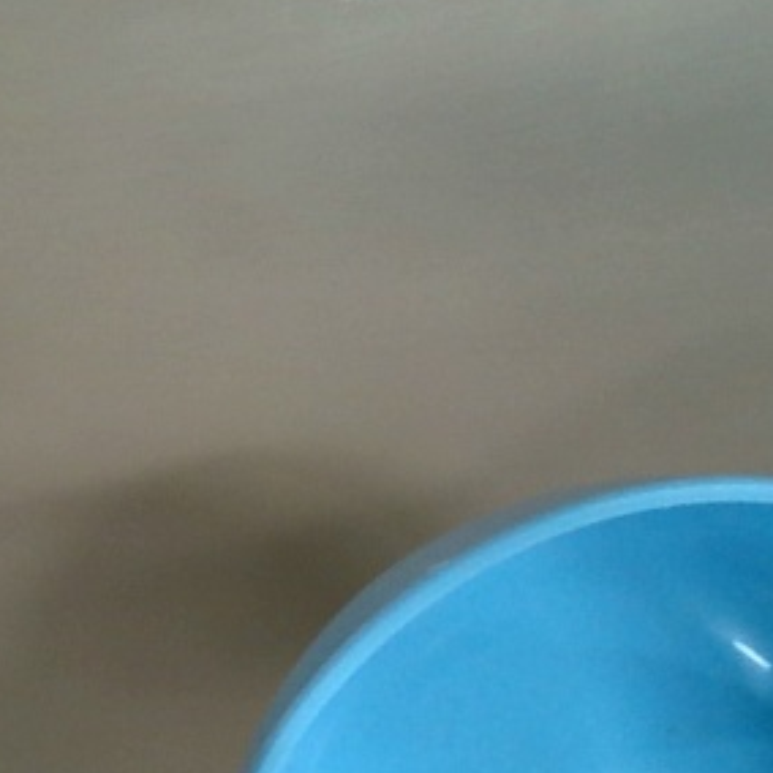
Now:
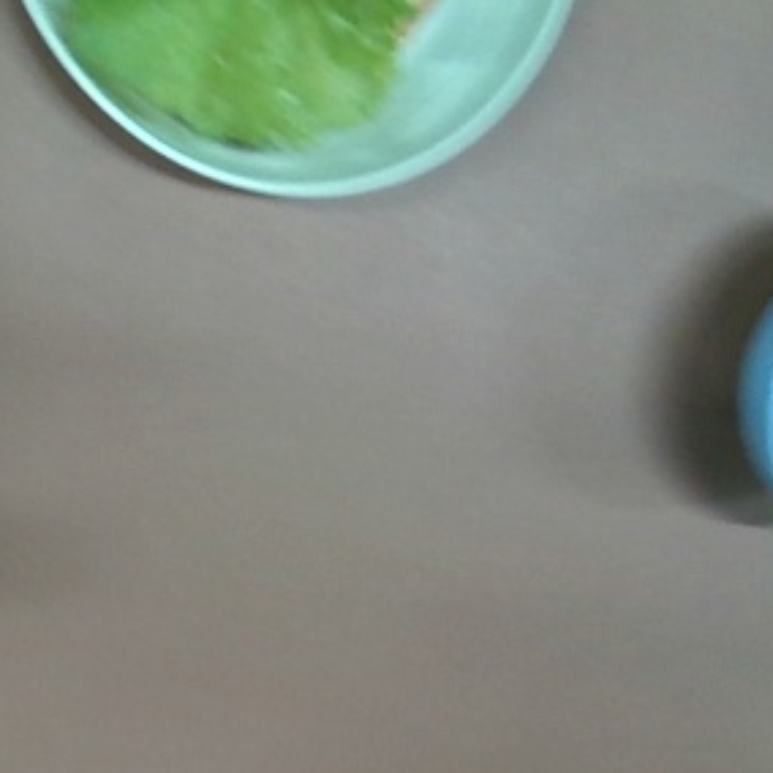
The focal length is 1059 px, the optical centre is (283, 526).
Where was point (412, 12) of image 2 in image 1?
out of view
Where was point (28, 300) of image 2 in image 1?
out of view
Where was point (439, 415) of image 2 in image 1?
out of view
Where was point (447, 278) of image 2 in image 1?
out of view
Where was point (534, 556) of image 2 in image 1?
out of view
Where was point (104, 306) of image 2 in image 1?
out of view
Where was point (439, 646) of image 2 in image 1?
out of view
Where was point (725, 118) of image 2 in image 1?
out of view
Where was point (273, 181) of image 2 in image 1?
out of view
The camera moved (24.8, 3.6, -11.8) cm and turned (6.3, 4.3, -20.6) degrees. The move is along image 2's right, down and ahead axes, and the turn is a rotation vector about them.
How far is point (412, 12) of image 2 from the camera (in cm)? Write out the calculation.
Match in image 1: out of view, so can't triangulate
Estimated depth ≈ 34.7 cm
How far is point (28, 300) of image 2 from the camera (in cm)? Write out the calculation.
Match in image 1: out of view, so can't triangulate
Estimated depth ≈ 38.0 cm
